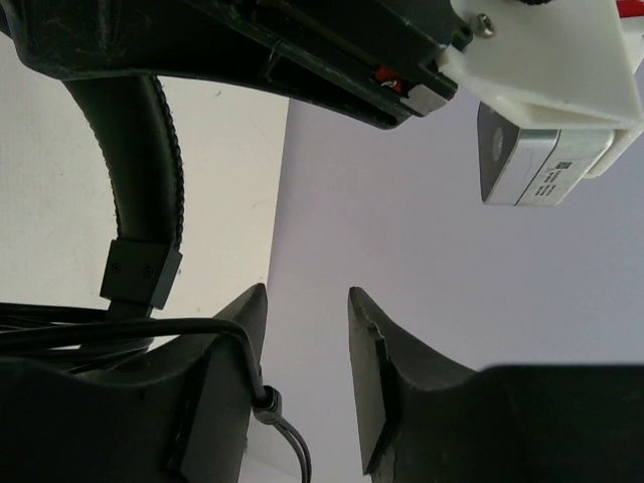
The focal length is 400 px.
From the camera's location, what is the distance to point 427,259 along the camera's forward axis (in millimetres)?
575

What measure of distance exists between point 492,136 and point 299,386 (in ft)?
2.174

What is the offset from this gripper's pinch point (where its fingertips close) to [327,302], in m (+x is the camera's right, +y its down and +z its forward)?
(0.015, 0.074, 0.500)

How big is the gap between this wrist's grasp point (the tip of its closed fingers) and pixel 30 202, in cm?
24.6

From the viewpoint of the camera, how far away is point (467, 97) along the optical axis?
0.514 metres

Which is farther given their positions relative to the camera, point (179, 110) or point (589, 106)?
point (179, 110)

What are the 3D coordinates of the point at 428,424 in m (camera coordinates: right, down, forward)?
(0.013, 0.021, 0.047)

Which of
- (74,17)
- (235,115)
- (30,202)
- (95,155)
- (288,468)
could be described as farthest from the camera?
(288,468)

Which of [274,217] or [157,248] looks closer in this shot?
[157,248]

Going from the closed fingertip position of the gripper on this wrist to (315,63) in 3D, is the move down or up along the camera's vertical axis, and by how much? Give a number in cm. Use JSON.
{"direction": "up", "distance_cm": 5.7}

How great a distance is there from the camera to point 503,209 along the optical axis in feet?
1.725

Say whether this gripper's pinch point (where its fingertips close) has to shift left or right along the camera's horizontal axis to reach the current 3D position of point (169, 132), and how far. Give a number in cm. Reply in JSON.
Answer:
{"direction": "left", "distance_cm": 5.0}

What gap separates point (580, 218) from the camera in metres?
0.495

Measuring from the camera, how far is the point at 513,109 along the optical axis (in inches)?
3.49

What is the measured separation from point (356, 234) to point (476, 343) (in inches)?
9.37

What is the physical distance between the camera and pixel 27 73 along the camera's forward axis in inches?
10.13

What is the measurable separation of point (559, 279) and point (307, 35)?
548 millimetres

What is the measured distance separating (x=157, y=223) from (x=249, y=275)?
456mm

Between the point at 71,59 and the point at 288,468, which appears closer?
the point at 71,59

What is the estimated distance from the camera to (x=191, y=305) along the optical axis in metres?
0.486

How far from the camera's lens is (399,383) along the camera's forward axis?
4.8 centimetres

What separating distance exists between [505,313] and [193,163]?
0.455m

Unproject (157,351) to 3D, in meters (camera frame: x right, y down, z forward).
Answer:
(-0.034, 0.022, 0.081)

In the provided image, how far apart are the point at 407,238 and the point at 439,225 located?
5.0 centimetres

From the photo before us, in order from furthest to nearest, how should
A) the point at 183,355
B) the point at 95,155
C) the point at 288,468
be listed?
the point at 288,468 → the point at 95,155 → the point at 183,355

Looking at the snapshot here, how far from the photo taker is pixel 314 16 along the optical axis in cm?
7.3

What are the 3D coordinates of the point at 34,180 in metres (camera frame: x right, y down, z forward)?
(-0.205, -0.048, 0.278)
